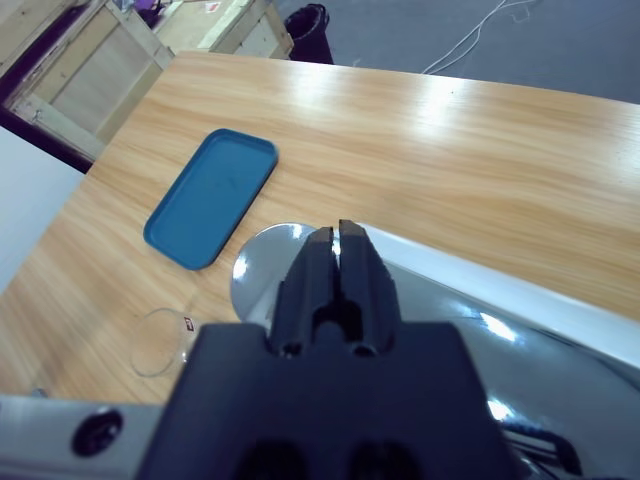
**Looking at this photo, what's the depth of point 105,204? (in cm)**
around 53.6 cm

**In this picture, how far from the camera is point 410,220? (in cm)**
around 34.2 cm

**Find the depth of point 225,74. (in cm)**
around 54.7 cm

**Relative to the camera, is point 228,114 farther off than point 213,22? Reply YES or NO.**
NO

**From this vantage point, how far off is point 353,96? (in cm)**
around 43.1 cm

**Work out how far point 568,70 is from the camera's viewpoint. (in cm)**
around 111.4 cm

